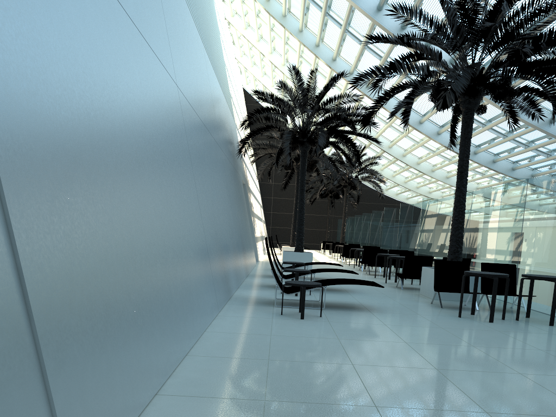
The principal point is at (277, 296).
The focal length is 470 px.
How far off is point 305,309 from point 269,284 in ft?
12.2

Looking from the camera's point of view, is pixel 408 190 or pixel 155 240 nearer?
pixel 155 240

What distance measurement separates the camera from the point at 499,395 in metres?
3.91

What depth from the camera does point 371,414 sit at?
333cm

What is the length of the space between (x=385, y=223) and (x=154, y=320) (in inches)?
737

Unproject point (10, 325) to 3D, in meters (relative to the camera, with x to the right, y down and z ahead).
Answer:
(-1.06, 0.11, 1.87)

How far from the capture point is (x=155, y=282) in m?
3.95

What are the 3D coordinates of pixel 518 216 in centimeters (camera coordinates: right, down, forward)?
(506, -167, 994)

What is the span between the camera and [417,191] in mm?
33679

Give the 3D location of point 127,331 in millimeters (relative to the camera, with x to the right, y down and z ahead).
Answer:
(-987, 229, 3112)

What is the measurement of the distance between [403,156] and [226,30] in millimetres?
12175

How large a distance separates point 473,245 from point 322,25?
11941 mm

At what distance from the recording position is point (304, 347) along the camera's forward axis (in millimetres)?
5196

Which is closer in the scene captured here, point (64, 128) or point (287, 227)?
point (64, 128)

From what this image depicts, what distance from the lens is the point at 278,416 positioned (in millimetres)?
3200

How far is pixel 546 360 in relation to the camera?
205 inches

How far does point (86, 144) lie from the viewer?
2.92m

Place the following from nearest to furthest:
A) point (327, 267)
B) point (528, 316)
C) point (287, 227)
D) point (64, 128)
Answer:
point (64, 128)
point (528, 316)
point (327, 267)
point (287, 227)

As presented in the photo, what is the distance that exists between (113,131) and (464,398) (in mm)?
3397

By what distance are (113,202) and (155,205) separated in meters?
1.12

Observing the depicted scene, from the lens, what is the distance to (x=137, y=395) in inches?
122

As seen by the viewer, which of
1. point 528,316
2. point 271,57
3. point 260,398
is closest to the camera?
point 260,398
